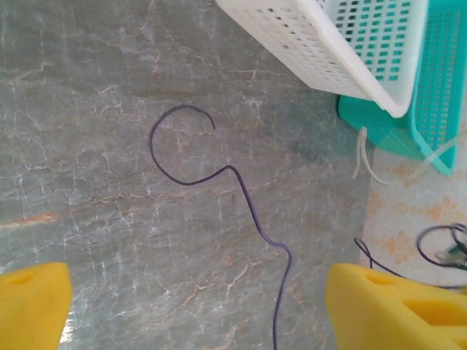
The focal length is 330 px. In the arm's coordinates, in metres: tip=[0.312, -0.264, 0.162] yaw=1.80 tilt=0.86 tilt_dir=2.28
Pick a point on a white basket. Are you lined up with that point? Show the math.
White basket: pixel (339, 15)
Spot straight below the gripper: (21, 199)
Error right in the picture ≈ 0.379 m
Error up in the picture ≈ 0.177 m
Picture right, in the arm's axes = (cos(yaw), sin(yaw)) = (cos(1.80), sin(1.80)) = (-0.227, 0.974)
Picture up, in the arm's axes = (-sin(yaw), cos(yaw)) = (-0.974, -0.227)
Move = error right × picture right + error up × picture up = 0.379 × (-0.227, 0.974) + 0.177 × (-0.974, -0.227) = (-0.258, 0.329) m
Target = tip + move = (0.312, -0.264) + (-0.258, 0.329) = (0.054, 0.065) m
Length of the move = √((-0.258)² + 0.329²) = 0.418 m
Lined up (within 0.02 m)? 0.418 ≥ 0.02, so no
